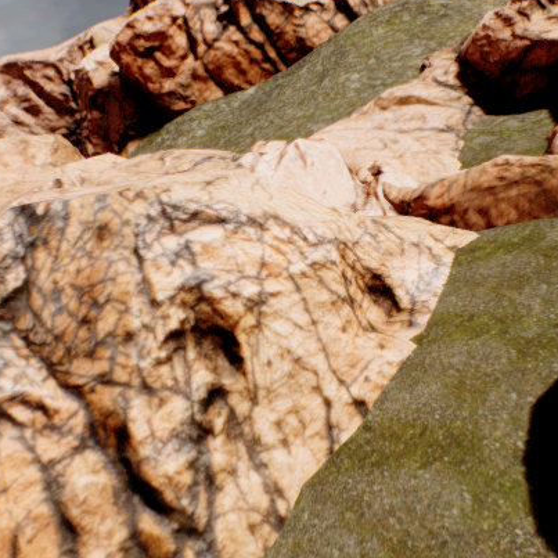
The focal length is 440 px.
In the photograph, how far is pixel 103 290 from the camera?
8722 mm

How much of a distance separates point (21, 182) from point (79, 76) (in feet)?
94.5

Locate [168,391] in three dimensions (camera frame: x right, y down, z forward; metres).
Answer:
(-1.88, 1.88, 8.21)

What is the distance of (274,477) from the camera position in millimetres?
8765

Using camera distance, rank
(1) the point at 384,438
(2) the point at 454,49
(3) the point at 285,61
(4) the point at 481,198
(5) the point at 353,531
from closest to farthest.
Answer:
1. (5) the point at 353,531
2. (1) the point at 384,438
3. (4) the point at 481,198
4. (2) the point at 454,49
5. (3) the point at 285,61

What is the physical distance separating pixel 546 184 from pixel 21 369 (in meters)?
12.9

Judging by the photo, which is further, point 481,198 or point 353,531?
point 481,198

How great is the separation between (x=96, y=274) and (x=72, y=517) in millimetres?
3993

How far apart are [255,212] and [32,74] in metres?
69.9

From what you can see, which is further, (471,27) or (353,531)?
(471,27)

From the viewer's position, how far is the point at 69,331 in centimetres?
887

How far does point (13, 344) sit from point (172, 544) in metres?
4.78

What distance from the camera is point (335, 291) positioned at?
32.3 feet

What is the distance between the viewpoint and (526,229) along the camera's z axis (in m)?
11.4

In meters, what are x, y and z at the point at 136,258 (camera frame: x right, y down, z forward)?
(-2.72, -0.47, 8.88)

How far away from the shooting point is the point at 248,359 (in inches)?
351

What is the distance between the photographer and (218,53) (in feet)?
144

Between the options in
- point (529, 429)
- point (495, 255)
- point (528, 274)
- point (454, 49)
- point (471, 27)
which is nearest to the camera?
point (529, 429)

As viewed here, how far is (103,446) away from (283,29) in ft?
145

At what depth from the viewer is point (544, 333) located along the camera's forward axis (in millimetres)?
8572

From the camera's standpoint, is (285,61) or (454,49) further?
(285,61)

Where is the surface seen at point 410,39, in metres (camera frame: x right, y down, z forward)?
(10.39, -18.94, 32.12)

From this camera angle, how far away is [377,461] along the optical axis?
8455 millimetres
